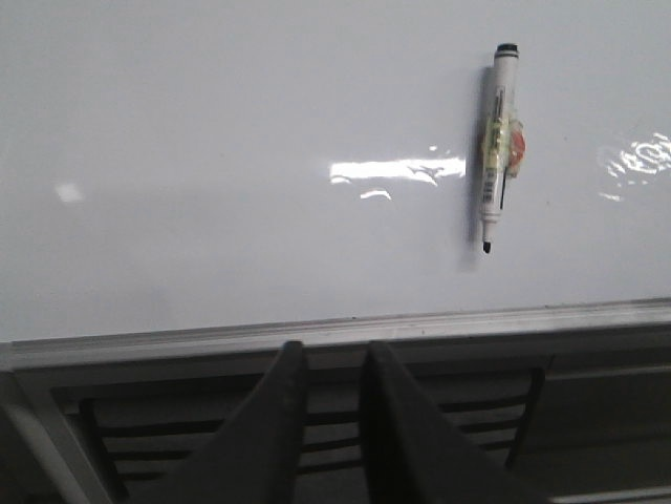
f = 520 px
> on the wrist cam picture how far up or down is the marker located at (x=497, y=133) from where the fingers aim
0.6 in up
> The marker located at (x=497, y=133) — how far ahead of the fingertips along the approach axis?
roughly 9.1 in
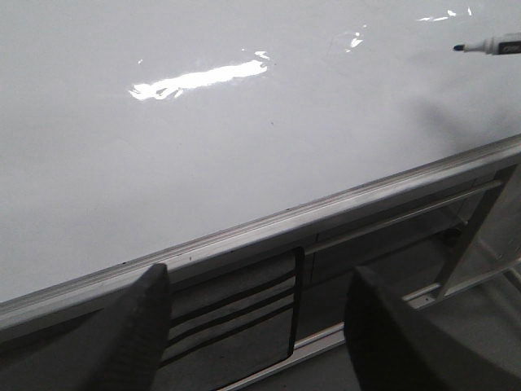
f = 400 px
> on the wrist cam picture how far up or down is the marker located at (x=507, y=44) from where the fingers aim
2.4 in up
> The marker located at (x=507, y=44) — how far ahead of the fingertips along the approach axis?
roughly 7.5 in
